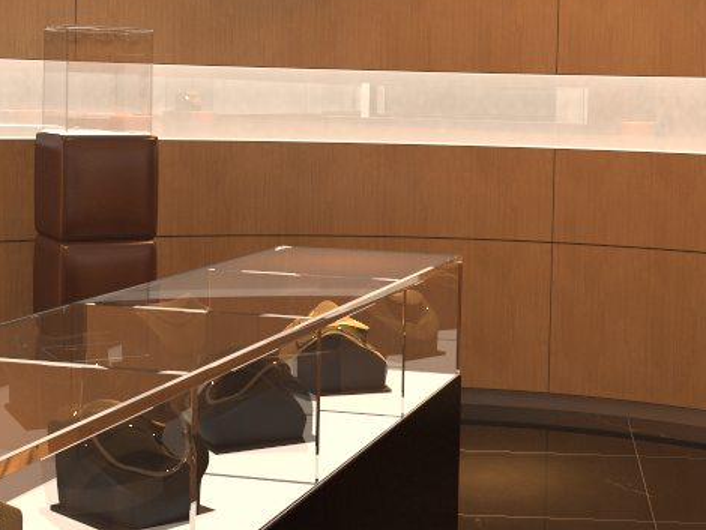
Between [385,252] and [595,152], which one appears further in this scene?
[595,152]

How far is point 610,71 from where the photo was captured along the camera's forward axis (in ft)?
23.0

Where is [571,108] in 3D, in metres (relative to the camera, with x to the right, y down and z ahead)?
(1.18, -0.84, 7.12)

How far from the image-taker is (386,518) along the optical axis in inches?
139

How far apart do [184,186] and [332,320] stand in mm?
4347

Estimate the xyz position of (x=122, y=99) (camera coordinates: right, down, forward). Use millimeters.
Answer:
(-1065, -772, 6302)

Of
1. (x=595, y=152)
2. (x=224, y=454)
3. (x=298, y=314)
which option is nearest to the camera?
(x=224, y=454)

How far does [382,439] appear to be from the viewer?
3.44 meters

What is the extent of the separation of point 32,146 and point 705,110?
3.46 m

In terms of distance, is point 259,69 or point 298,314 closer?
point 298,314

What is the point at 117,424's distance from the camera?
2.14 metres

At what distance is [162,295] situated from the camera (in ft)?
10.8

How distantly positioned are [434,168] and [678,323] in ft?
5.15

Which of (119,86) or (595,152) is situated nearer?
(119,86)

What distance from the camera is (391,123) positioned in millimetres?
7351

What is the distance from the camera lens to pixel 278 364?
2759mm

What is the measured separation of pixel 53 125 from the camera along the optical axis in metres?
6.39

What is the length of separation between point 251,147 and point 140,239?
114 centimetres

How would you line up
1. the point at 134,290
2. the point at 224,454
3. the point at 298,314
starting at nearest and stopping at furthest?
the point at 224,454 < the point at 298,314 < the point at 134,290

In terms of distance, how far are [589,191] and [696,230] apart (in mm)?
622

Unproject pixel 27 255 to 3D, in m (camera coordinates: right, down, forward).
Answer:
(-1.64, -0.06, 7.02)

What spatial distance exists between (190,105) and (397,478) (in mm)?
4034

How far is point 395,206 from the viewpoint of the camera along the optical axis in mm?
7399
